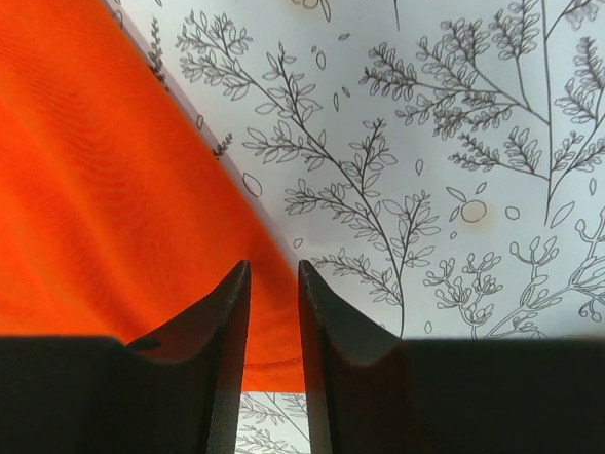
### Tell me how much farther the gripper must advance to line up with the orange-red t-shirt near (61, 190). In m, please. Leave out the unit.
0.026

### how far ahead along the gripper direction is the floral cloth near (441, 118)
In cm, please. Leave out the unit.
2.9

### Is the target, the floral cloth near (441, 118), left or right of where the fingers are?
right

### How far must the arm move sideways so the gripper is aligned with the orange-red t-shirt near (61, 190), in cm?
left 8.3

